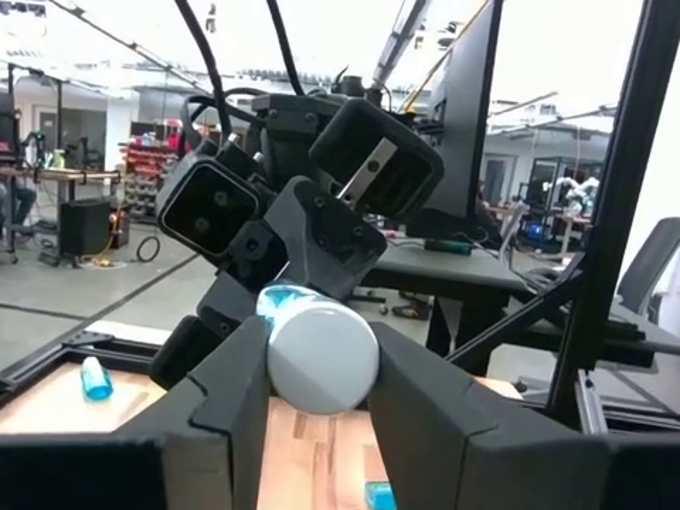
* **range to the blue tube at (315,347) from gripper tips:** 0.7 inches
